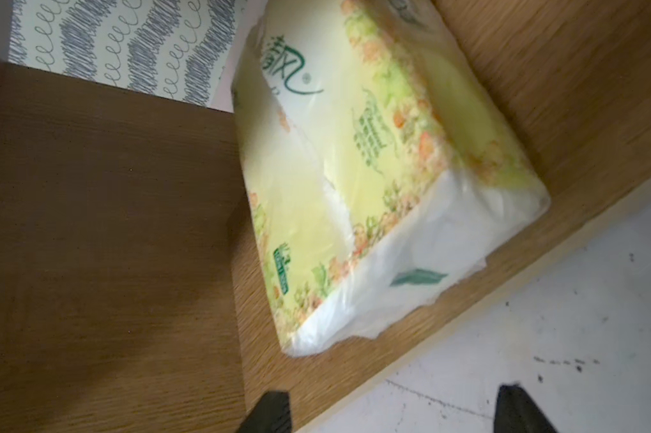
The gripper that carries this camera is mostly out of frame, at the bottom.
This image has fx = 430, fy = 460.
- For alignment with the yellow-green tissue pack, how much vertical motion in the tool frame does the gripper need? Use millimeters.
= up 39
